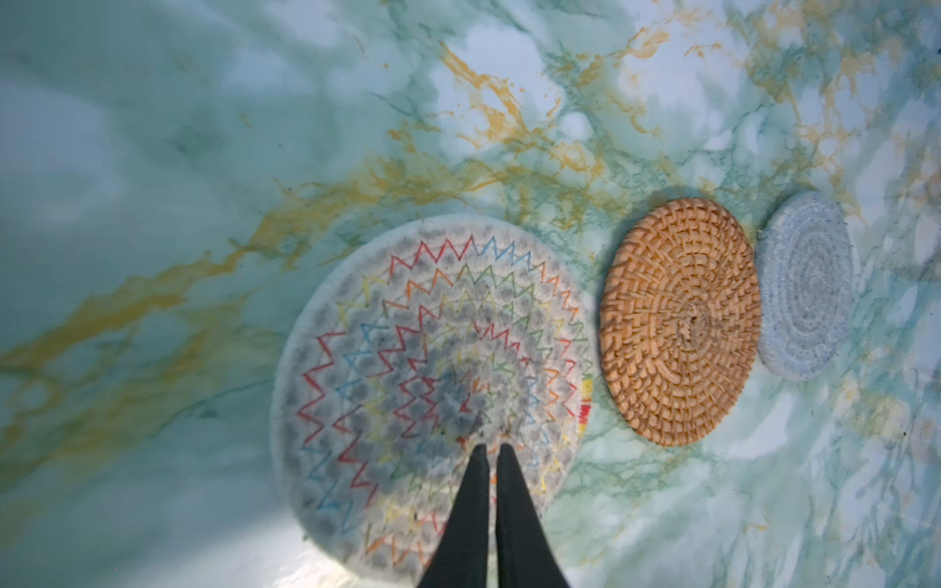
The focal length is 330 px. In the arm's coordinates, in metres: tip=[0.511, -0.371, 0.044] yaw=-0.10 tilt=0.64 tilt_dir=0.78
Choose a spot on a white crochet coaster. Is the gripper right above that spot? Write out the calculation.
White crochet coaster: at (432, 388)
Spot straight below the gripper: (470, 443)
Offset right in the image ~ -0.012 m
Offset up in the image ~ 0.018 m
Image right, in the arm's axes = (cos(yaw), sin(yaw)) = (cos(-0.10), sin(-0.10)) = (0.995, -0.100)
Image up, in the arm's axes = (-sin(yaw), cos(yaw)) = (0.100, 0.995)
Move = offset right * image right + offset up * image up = -0.012 * (0.995, -0.100) + 0.018 * (0.100, 0.995) = (-0.010, 0.019) m
Goal = tip + move = (0.511, -0.371) + (-0.010, 0.019) = (0.501, -0.352) m
Length of the move = sqrt((-0.010)**2 + 0.019**2) = 0.021 m
Lined up (within 0.02 m)? 0.021 >= 0.02, so no
